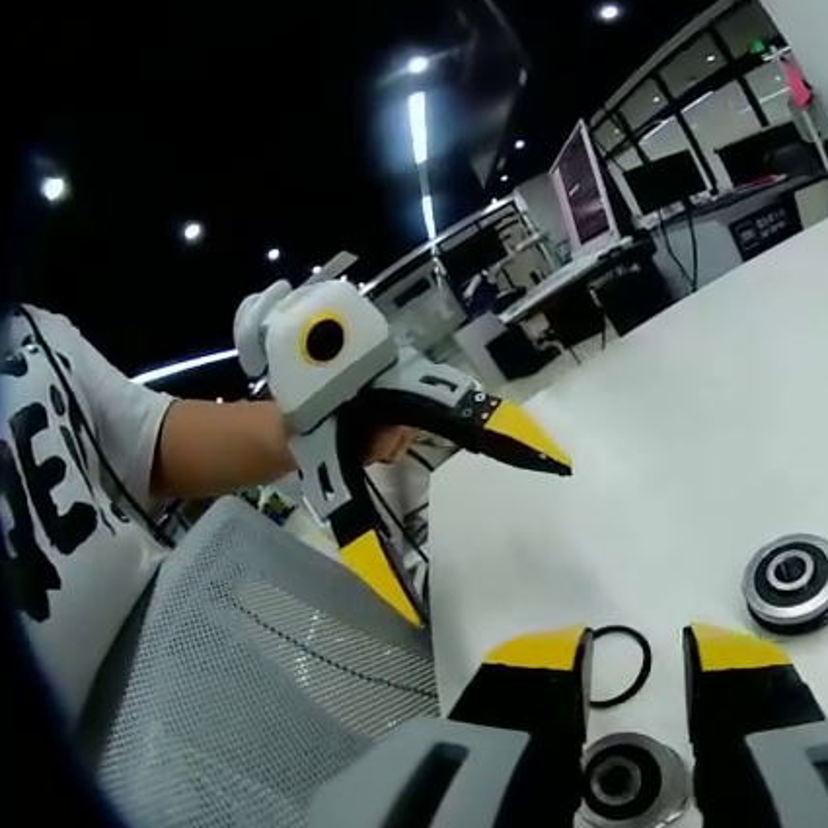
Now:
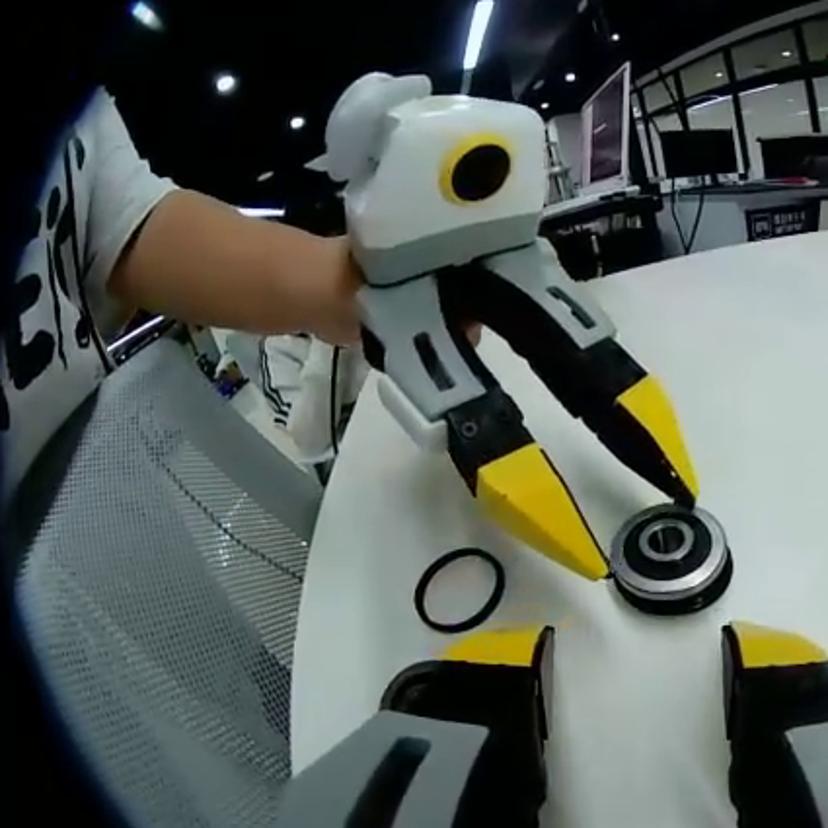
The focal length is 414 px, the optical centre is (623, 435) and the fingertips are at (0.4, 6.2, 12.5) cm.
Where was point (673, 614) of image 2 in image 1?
[806, 633]
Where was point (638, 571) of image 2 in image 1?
[770, 602]
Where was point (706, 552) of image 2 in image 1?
[826, 573]
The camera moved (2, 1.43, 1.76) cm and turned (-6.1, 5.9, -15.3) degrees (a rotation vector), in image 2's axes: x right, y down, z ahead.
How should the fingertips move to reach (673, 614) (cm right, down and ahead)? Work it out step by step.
Match in image 1: (806, 633)
Lens distortion: too large to triangulate
Depth by eye: about 13.4 cm
Right of the camera: about 1.7 cm
Down from the camera: about 6.3 cm
From the fingertips = (right, down, depth) - fingertips = (1.7, 6.3, 13.4) - (0.4, 6.2, 12.5) = (1.3, 0.1, 0.9) cm
Would closing now pinch that exact spot? maybe
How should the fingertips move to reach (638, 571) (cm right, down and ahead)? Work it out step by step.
Match in image 1: (770, 602)
Lens distortion: too large to triangulate
Depth by eye: about 13.7 cm
Right of the camera: about 0.5 cm
Down from the camera: about 4.7 cm
From the fingertips = (right, down, depth) - fingertips = (0.5, 4.7, 13.7) - (0.4, 6.2, 12.5) = (0.1, -1.5, 1.2) cm
Would closing now pinch that exact spot? maybe
